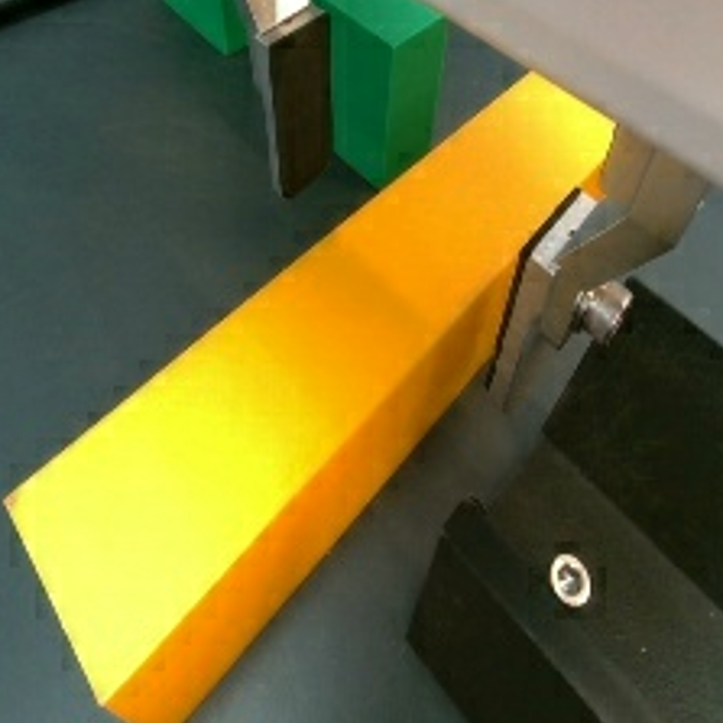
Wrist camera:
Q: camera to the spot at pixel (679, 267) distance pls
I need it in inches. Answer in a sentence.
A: Looking through the camera, the spot at pixel (679, 267) is about 7.4 inches away.
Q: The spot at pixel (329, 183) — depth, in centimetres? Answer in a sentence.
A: From the viewpoint of this photo, the spot at pixel (329, 183) is 19.9 centimetres away.
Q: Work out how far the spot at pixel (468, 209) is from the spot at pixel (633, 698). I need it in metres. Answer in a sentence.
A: Taking depth into account, the spot at pixel (468, 209) and the spot at pixel (633, 698) are 0.096 metres apart.
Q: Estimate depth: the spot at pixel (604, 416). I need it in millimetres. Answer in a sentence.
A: Relative to the camera, the spot at pixel (604, 416) sits at a depth of 134 millimetres.
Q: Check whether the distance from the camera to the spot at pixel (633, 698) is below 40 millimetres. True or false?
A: false
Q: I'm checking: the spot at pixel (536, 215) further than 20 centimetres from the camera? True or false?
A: false
